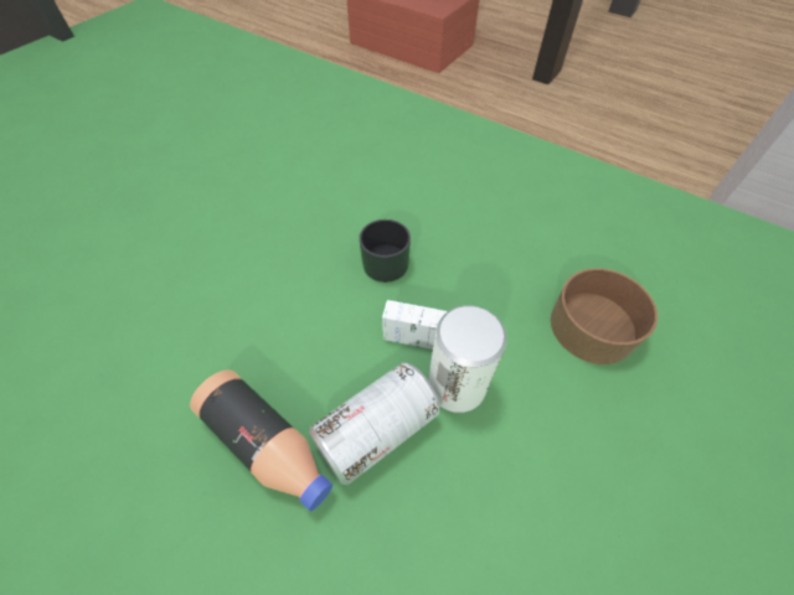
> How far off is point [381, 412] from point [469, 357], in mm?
102
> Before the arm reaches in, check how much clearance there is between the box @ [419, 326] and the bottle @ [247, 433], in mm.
148
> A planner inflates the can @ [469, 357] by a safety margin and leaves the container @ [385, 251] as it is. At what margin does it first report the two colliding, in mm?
134
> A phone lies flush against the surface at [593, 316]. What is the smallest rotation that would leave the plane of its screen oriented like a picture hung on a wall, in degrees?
90
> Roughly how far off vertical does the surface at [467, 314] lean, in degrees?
89
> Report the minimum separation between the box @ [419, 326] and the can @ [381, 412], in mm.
46
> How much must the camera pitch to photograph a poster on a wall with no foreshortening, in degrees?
55
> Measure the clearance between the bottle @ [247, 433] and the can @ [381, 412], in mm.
5
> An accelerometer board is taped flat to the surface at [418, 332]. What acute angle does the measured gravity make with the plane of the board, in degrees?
0
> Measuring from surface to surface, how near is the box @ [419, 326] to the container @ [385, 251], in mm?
64
